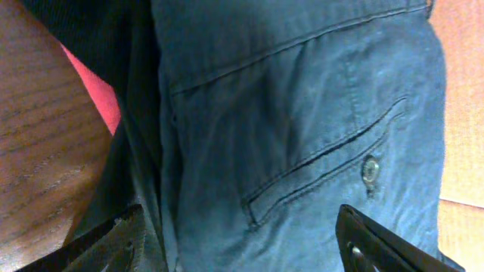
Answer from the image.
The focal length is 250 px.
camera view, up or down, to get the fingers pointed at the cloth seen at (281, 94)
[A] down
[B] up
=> B
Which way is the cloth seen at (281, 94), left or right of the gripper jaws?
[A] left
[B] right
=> B
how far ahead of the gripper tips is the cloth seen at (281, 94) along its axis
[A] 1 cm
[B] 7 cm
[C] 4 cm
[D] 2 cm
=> C
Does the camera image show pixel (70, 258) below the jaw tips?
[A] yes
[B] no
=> A
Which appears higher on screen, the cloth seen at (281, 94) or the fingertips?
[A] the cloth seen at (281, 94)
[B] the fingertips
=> A
